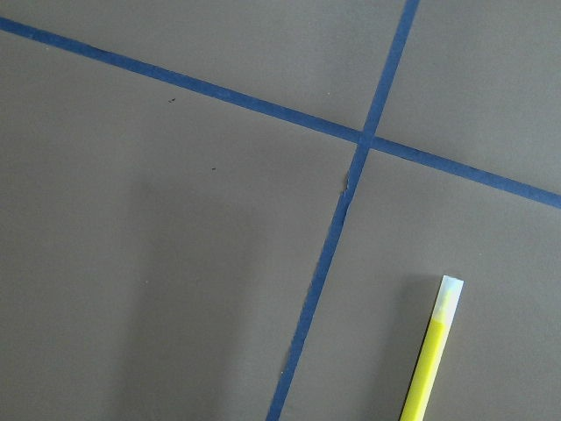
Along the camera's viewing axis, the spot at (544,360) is 0.324 m out.
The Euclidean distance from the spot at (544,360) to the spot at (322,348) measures 0.179 m.
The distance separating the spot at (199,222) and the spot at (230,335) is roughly 0.096 m.
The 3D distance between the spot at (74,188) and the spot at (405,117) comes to 0.276 m.
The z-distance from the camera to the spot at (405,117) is 0.325 m.
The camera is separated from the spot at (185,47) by 0.330 m.
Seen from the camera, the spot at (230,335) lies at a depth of 0.332 m.
